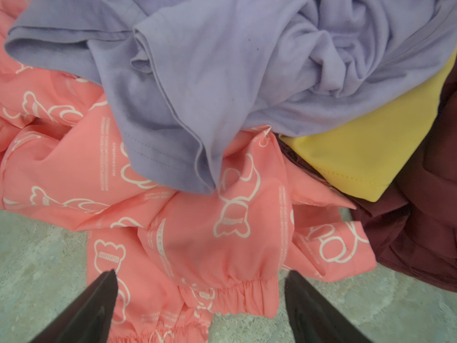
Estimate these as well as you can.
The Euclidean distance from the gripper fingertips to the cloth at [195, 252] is 2 inches.
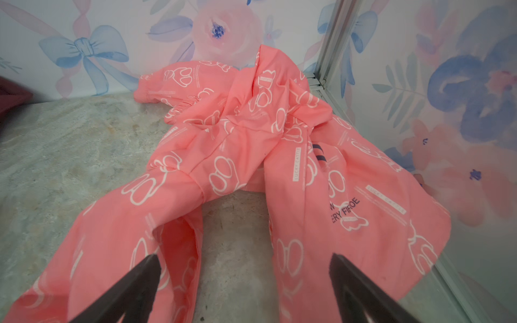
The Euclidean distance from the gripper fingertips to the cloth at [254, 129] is 6 inches.
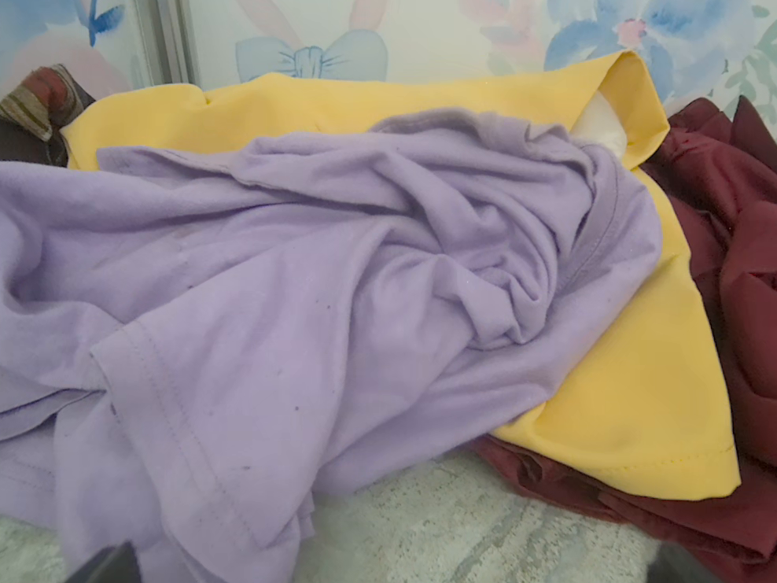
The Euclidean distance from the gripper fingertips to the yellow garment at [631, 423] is 6 inches.
